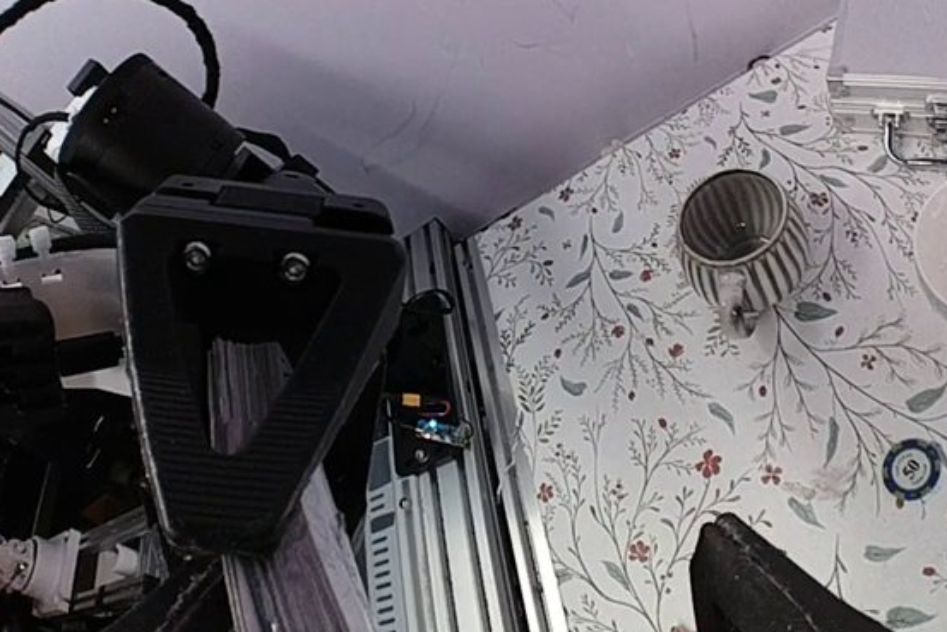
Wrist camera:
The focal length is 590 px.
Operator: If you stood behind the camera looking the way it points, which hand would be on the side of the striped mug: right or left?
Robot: Right
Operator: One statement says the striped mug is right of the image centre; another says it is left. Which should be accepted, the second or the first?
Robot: The first
